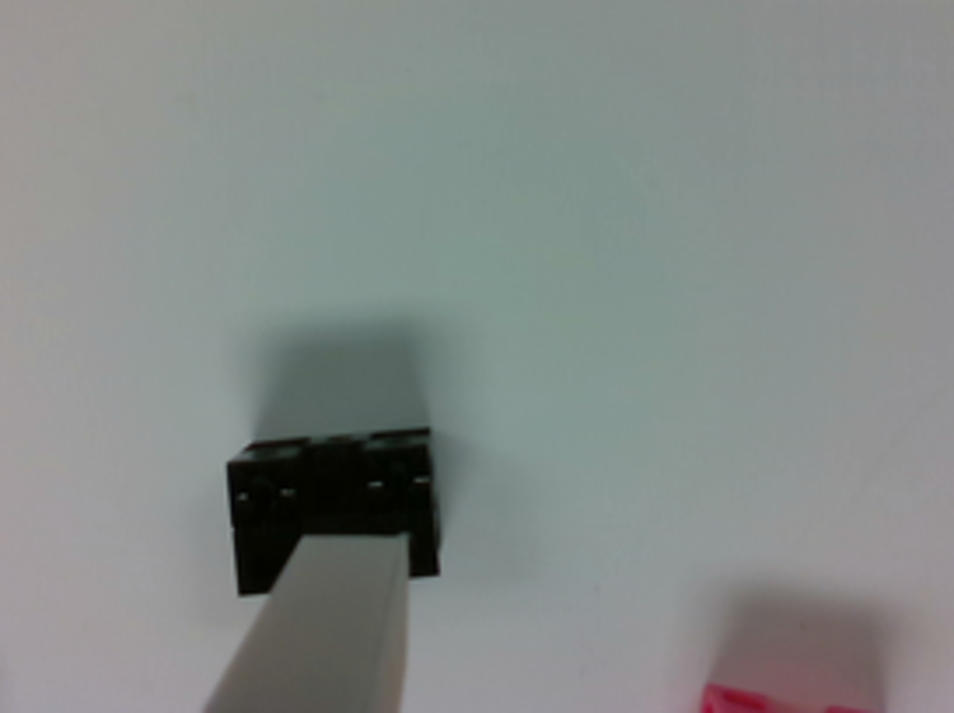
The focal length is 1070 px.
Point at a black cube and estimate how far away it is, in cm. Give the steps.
Position in the image: (326, 480)
Endpoints: (231, 521), (436, 498)
Span in pixels = sqrt((436 - 231)^2 + (521 - 498)^2) = 206 px
Physical span: about 5.8 cm
Depth = focal length * physical span / span in pixels = 1070 * 5.8 / 206 = 30.1 cm
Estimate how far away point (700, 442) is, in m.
0.342
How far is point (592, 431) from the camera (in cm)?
34.2
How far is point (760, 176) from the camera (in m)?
0.341
